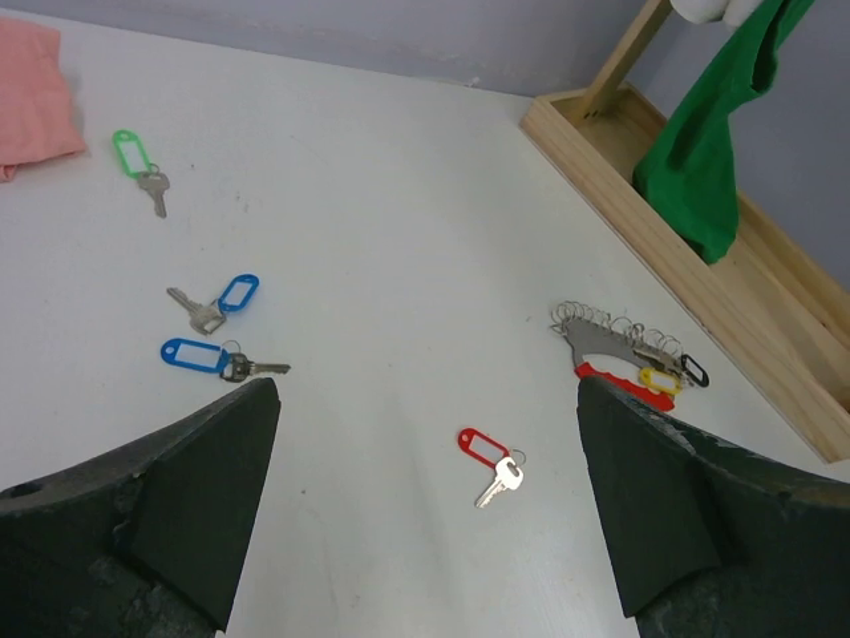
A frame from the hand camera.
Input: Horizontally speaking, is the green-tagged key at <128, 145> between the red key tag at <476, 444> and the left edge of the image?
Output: yes
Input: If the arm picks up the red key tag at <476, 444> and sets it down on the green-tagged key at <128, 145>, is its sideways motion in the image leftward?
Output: yes
